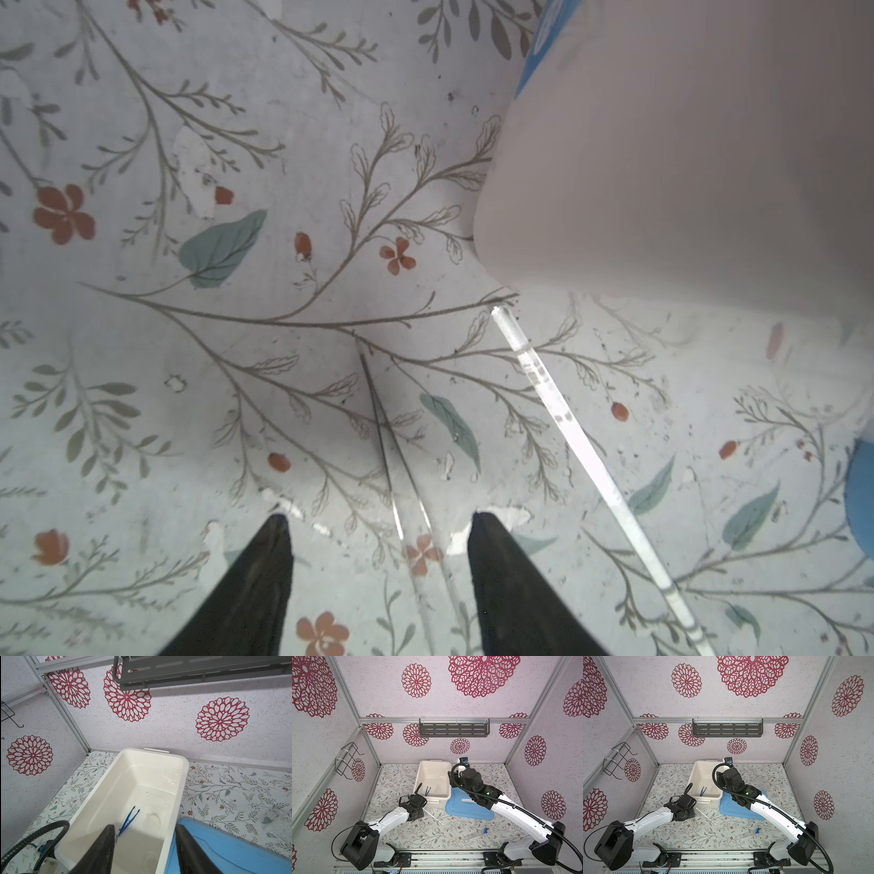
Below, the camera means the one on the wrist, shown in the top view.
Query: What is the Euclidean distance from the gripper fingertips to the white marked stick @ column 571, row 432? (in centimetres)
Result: 8.6 centimetres
